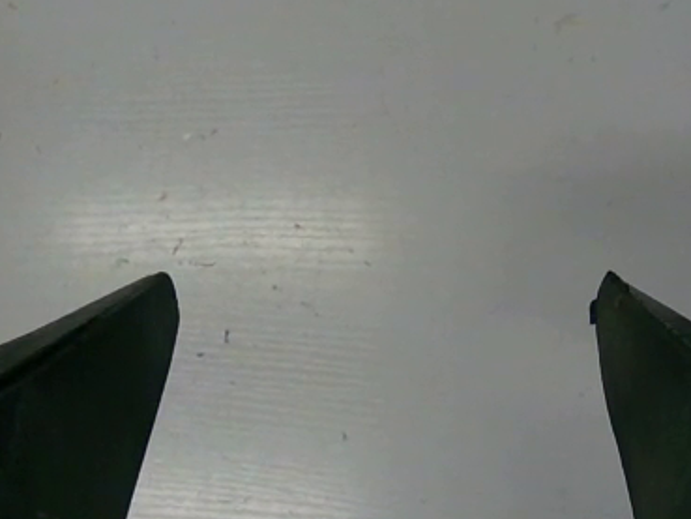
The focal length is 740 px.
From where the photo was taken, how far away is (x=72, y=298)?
0.388 metres

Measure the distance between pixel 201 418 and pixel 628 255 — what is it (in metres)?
0.215

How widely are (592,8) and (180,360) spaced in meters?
0.264

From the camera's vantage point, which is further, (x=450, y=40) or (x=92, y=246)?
(x=92, y=246)

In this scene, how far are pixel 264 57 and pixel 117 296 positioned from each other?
265mm

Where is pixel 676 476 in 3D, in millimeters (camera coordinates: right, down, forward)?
(47, 31, 103)

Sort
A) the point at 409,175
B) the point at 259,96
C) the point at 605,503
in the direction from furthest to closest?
the point at 259,96, the point at 409,175, the point at 605,503

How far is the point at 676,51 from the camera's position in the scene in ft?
1.078

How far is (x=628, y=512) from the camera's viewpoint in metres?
0.315

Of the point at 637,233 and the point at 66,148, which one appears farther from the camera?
the point at 66,148

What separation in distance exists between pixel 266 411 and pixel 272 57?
0.176 m

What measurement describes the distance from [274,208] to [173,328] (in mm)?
215

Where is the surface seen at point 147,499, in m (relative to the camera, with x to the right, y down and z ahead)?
(-0.094, 0.113, 0.367)

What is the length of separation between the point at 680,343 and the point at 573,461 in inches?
9.36

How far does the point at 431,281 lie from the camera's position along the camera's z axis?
13.58 inches

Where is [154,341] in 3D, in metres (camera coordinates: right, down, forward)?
(-0.036, 0.015, 0.144)

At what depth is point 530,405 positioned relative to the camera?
1.079ft

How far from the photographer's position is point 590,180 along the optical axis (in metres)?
0.332

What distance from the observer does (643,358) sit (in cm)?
11.6

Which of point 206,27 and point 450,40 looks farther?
point 206,27

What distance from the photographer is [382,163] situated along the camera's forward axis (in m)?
0.356

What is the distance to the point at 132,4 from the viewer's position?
0.399 meters

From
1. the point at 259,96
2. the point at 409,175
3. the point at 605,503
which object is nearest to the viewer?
the point at 605,503
